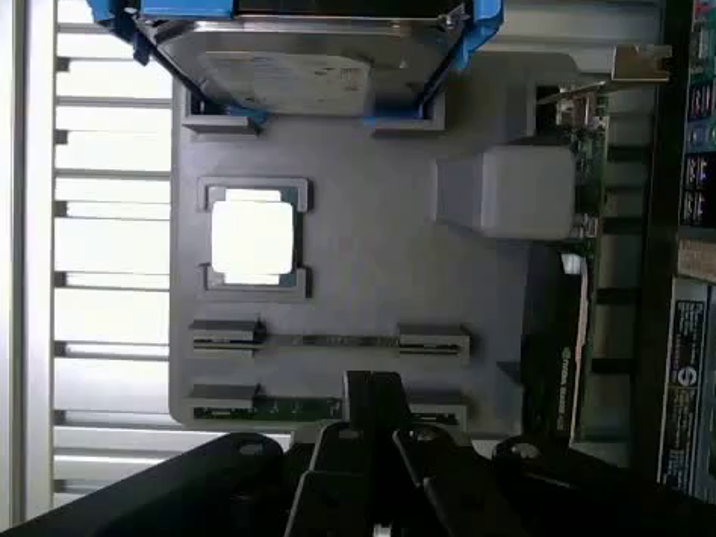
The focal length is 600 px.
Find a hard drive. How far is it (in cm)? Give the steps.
Position in the image: (285, 38)
Opposite edges: (104, 26), (484, 43)
Apparent size = sqrt((484 - 104)^2 + (43 - 26)^2) = 380 px
True size: about 11.5 cm
Distance = focal length * true size / apparent size = 600 * 11.5 / 380 = 18.2 cm
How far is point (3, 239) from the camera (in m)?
0.334
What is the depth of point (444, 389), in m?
0.324
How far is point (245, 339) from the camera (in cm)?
30.4
